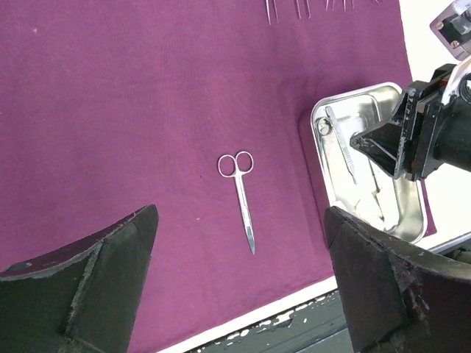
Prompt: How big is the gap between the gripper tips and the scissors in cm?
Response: 22.7

